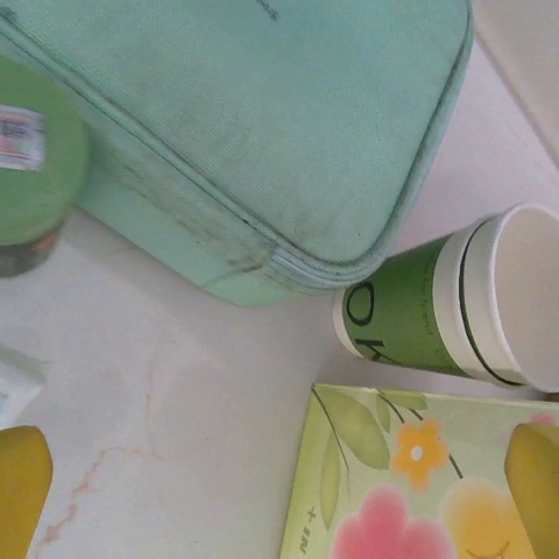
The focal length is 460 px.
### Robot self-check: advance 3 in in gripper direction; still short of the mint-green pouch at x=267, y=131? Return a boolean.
True

